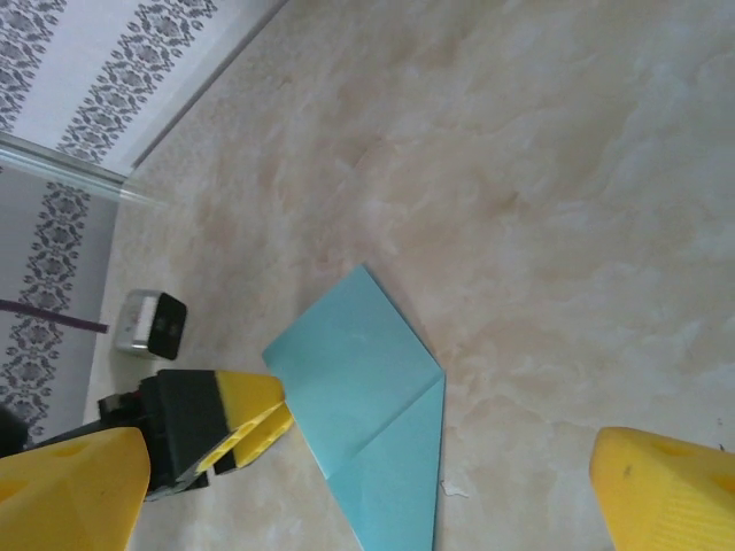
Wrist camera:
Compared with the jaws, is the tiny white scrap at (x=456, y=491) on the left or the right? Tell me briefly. Right, that's it.
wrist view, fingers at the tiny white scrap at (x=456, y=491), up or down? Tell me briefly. Camera frame says down.
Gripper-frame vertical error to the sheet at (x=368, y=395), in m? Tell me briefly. You'd move 0.111 metres down.
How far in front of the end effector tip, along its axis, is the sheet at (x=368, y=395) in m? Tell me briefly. Still 0.150 metres.
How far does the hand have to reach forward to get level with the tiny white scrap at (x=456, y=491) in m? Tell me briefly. Around 0.090 metres forward.
